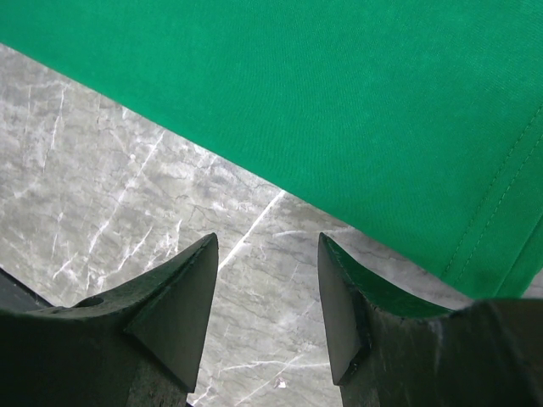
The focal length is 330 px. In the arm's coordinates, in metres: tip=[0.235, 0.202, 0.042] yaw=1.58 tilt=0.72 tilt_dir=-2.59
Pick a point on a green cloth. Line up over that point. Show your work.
Green cloth: pixel (393, 114)
Where the gripper would land: (293, 221)
Offset right in the picture ≈ 0.047 m
Offset up in the picture ≈ 0.056 m
Picture right, in the arm's axes = (cos(yaw), sin(yaw)) = (cos(1.58), sin(1.58)) = (-0.009, 1.000)
Picture up, in the arm's axes = (-sin(yaw), cos(yaw)) = (-1.000, -0.009)
Move = offset right × picture right + offset up × picture up = 0.047 × (-0.009, 1.000) + 0.056 × (-1.000, -0.009) = (-0.056, 0.046) m
New position = tip + move = (0.235, 0.202) + (-0.056, 0.046) = (0.179, 0.248) m
Distance to move = √((-0.056)² + 0.046²) = 0.072 m
Lined up already (within 0.02 m)? 0.072 ≥ 0.02, so no
